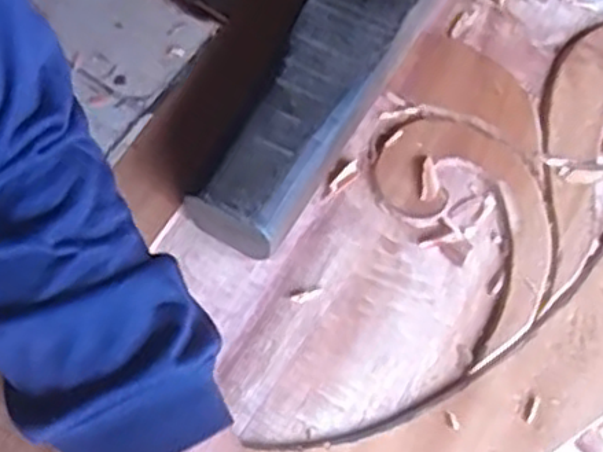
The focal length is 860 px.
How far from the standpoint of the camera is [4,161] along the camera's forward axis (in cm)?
33.7

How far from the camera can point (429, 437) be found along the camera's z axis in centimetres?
42.4

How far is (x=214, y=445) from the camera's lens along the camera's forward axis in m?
0.356

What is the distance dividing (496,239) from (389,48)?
0.380ft

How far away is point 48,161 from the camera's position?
1.129 ft

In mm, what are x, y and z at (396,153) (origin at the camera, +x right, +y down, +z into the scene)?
(51, -38, 483)

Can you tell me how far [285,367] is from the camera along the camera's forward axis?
0.439 metres

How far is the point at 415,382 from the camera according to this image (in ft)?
1.438

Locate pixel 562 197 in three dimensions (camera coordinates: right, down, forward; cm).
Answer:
(14.1, -1.3, 48.1)

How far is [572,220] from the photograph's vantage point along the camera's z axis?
47.5 centimetres

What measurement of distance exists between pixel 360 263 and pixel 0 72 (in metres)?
0.216

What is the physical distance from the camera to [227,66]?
51.6 centimetres

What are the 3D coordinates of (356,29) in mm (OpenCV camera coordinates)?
(27, -99, 464)

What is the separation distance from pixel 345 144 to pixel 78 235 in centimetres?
18.5

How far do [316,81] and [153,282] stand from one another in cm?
15.1

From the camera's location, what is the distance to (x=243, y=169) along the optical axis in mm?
433
